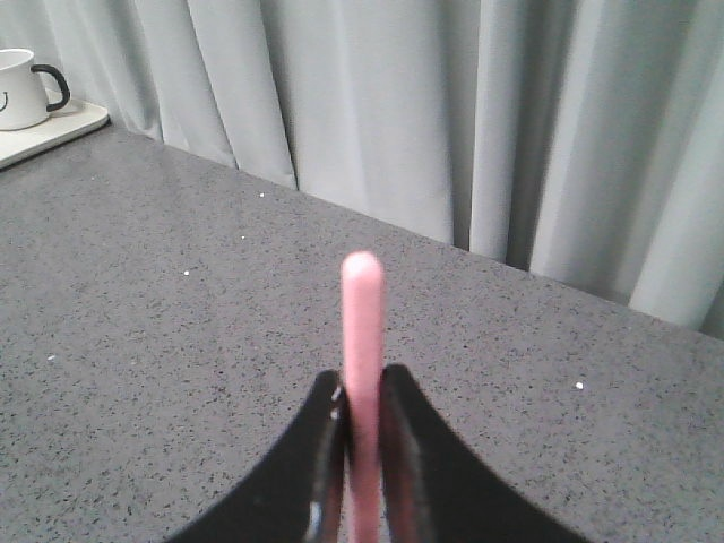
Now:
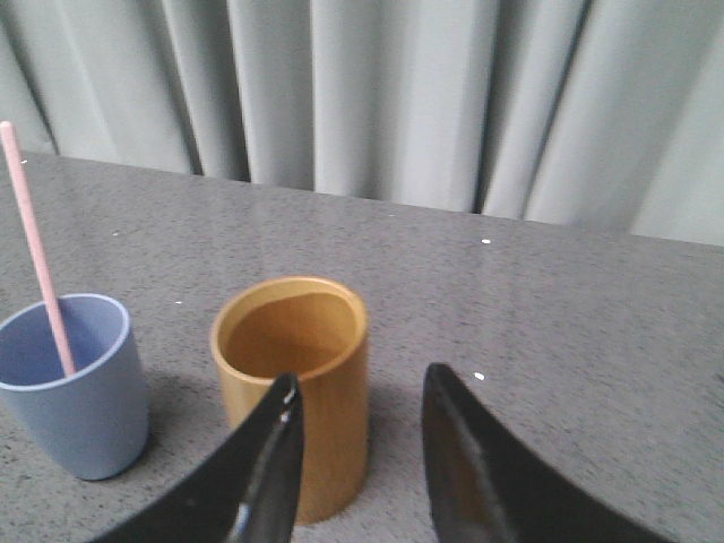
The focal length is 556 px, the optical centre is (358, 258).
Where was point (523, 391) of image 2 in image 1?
out of view
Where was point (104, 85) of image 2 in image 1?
[376, 126]
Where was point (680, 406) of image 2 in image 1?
out of view
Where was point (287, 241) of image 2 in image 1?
[610, 401]
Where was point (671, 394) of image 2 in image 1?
out of view
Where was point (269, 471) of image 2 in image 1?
on the gripper
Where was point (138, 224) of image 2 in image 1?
[392, 318]
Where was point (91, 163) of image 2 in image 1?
[335, 209]
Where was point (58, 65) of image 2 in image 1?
[323, 91]
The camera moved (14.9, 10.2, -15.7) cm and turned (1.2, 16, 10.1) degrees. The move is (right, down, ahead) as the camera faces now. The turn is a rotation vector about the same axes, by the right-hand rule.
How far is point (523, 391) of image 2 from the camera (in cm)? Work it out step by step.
Same point in image 1: out of view, so can't triangulate
Depth by eye ≈ 41.4 cm
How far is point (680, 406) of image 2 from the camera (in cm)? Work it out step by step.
Same point in image 1: out of view, so can't triangulate
Depth by eye ≈ 40.1 cm
